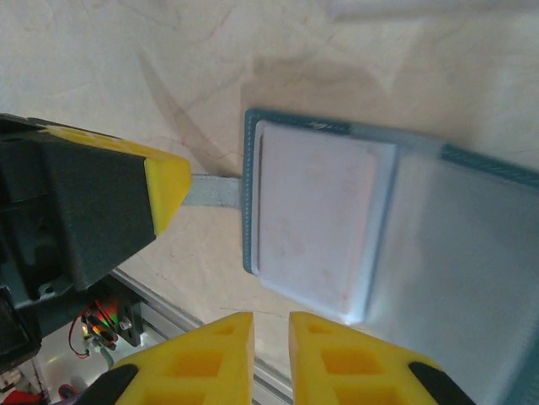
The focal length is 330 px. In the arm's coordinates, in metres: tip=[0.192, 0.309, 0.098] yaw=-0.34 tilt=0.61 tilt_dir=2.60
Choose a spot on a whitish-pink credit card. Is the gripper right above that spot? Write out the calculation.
Whitish-pink credit card: at (317, 219)
Spot straight below the gripper: (363, 233)
Gap right in the picture: about -0.023 m
Gap up in the picture: about 0.002 m
Picture right, in the arm's axes = (cos(yaw), sin(yaw)) = (cos(-0.34), sin(-0.34)) = (0.943, -0.333)
Picture up, in the arm's axes = (-sin(yaw), cos(yaw)) = (0.333, 0.943)
Move = gap right * picture right + gap up * picture up = -0.023 * (0.943, -0.333) + 0.002 * (0.333, 0.943) = (-0.021, 0.010) m
Goal = tip + move = (0.192, 0.309) + (-0.021, 0.010) = (0.171, 0.319) m
Distance to move = sqrt((-0.021)^2 + 0.010^2) = 0.023 m
Lined up (within 0.02 m)? 0.023 >= 0.02, so no
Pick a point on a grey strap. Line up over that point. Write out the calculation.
Grey strap: at (214, 190)
Spot straight below the gripper: (363, 233)
Gap right in the picture: about -0.095 m
Gap up in the picture: about 0.004 m
Picture right, in the arm's axes = (cos(yaw), sin(yaw)) = (cos(-0.34), sin(-0.34)) = (0.943, -0.333)
Picture up, in the arm's axes = (-sin(yaw), cos(yaw)) = (0.333, 0.943)
Move = gap right * picture right + gap up * picture up = -0.095 * (0.943, -0.333) + 0.004 * (0.333, 0.943) = (-0.088, 0.035) m
Goal = tip + move = (0.192, 0.309) + (-0.088, 0.035) = (0.104, 0.344) m
Distance to move = sqrt((-0.088)^2 + 0.035^2) = 0.095 m
Lined up to begin with (within 0.02 m)? 0.095 >= 0.02, so no
